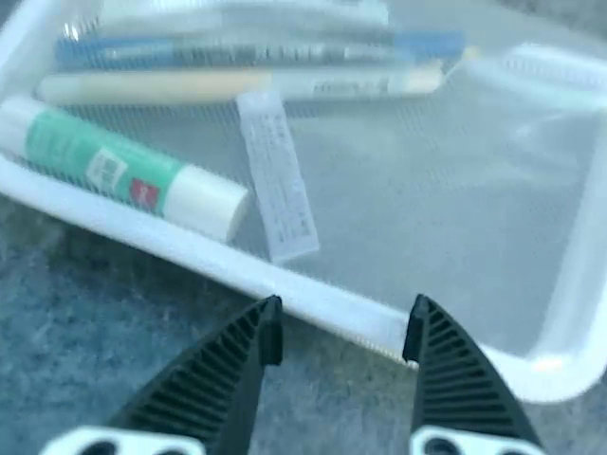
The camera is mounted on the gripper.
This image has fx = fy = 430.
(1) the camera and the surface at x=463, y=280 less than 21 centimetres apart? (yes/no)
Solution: yes
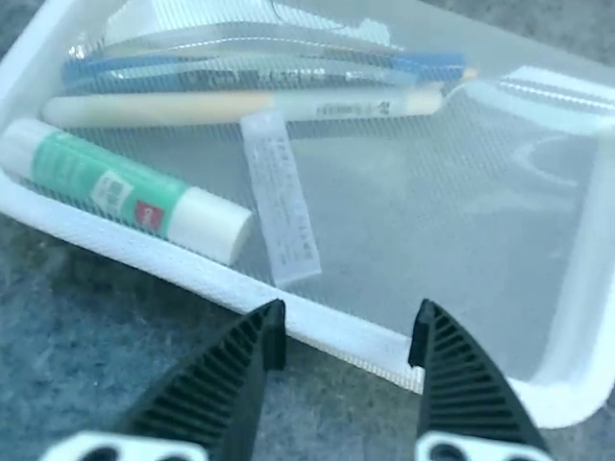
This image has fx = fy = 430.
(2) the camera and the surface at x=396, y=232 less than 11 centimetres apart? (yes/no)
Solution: no
